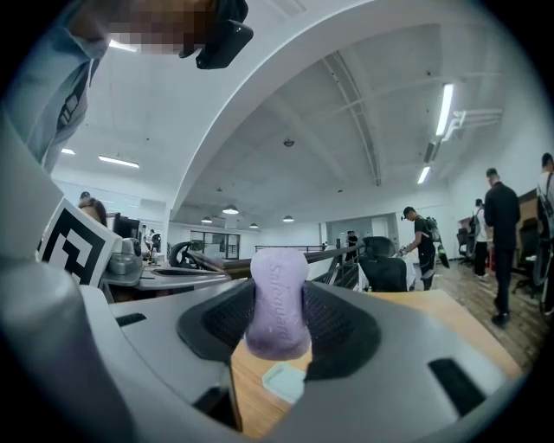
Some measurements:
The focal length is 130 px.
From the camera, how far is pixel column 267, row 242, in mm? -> 6684 millimetres
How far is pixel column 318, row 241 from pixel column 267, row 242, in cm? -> 262.8 centimetres
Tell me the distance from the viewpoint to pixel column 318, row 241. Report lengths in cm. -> 557.1 centimetres
